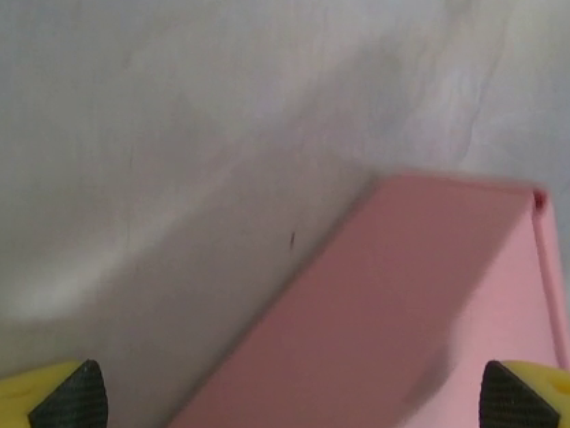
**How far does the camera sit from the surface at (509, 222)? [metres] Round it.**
About 0.11 m from the camera.

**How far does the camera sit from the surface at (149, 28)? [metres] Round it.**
About 0.09 m from the camera.

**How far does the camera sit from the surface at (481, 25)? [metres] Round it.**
About 0.16 m from the camera.

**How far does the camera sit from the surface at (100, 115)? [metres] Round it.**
About 0.09 m from the camera.

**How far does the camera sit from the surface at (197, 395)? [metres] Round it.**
About 0.11 m from the camera.

